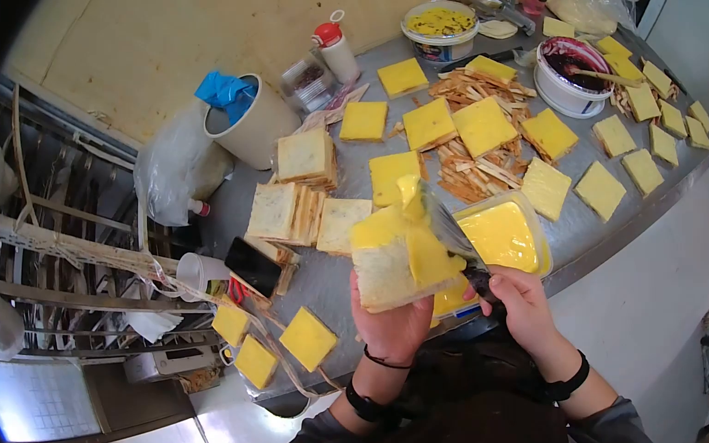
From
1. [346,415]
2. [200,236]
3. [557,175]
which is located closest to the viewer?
[346,415]

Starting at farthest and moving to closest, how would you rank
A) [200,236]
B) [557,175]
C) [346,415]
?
[200,236] → [557,175] → [346,415]

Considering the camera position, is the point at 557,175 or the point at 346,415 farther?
the point at 557,175

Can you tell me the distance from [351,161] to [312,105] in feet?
0.747

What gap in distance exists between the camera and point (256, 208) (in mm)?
564

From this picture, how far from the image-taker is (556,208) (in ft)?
1.530

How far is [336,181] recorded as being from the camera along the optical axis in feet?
2.200

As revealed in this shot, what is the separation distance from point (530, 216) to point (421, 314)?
0.310 m

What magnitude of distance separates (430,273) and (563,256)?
1.305 feet

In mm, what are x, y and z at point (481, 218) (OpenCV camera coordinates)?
(238, -9, 498)

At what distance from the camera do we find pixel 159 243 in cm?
71.4

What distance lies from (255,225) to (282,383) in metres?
0.377

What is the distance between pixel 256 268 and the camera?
0.987 meters

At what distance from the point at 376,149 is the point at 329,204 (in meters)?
0.184

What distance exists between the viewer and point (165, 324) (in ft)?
2.070

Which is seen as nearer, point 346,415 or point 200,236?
point 346,415

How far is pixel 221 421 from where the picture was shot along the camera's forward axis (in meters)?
1.453

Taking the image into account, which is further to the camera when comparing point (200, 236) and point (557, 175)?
point (200, 236)

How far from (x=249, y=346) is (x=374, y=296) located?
49.3 cm

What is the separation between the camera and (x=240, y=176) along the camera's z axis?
2.568 ft

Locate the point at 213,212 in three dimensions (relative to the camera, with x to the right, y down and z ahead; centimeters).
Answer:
(-43.2, -3.4, 78.7)

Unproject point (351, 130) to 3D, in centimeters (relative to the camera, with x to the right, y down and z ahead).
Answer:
(-1.1, -21.2, 63.7)

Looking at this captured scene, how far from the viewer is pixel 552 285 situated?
1.468 feet
